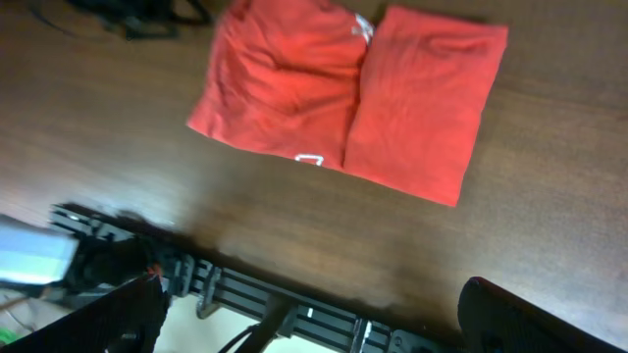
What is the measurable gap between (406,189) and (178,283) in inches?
14.26

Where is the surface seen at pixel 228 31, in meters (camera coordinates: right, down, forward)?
(-0.123, -0.213, 0.469)

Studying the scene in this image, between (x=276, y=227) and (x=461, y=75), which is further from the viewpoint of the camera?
(x=276, y=227)

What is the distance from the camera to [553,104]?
0.388 meters

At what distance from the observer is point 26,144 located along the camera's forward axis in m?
0.597

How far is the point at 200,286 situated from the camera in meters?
0.485

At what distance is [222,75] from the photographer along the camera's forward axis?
470 mm

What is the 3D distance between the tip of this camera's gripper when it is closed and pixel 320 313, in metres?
0.378

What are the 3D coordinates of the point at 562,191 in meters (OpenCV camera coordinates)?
(0.307, 0.020, 0.385)

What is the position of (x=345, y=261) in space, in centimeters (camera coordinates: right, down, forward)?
(4.9, 12.1, 44.9)

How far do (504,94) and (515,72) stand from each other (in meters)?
0.030

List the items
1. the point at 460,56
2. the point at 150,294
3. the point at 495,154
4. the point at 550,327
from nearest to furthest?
the point at 550,327 < the point at 150,294 < the point at 460,56 < the point at 495,154

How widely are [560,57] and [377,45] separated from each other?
22.3cm

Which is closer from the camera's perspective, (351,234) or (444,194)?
(444,194)

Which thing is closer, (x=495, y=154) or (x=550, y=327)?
(x=550, y=327)

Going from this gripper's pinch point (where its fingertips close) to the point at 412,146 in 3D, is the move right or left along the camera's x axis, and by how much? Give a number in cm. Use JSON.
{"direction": "right", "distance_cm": 12.7}

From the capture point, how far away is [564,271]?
0.385 metres

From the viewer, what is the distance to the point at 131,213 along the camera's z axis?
21.17 inches

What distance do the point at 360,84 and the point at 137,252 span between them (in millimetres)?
397

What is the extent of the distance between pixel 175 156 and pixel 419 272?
41.1 centimetres

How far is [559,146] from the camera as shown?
1.266 feet

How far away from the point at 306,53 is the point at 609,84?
0.371 m

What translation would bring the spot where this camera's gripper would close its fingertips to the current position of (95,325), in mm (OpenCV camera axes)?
(-45, -4, -29)

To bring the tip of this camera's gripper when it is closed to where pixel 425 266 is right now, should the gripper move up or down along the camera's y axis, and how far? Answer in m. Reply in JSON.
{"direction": "down", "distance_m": 0.086}

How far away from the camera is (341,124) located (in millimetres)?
436

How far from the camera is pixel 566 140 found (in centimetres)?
38.4

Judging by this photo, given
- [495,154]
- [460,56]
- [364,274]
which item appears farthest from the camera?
[364,274]
